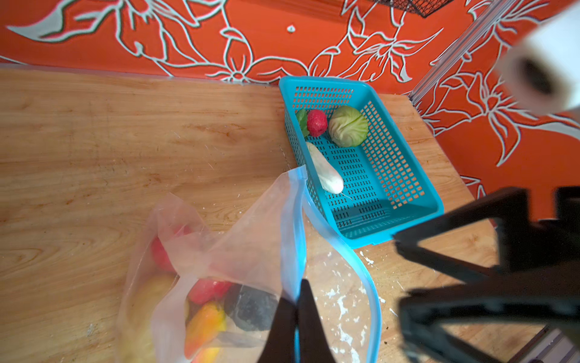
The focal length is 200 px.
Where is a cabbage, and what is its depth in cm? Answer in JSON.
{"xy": [347, 124], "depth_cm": 47.4}
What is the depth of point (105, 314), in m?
0.27
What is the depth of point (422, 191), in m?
0.43
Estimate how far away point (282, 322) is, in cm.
6.9
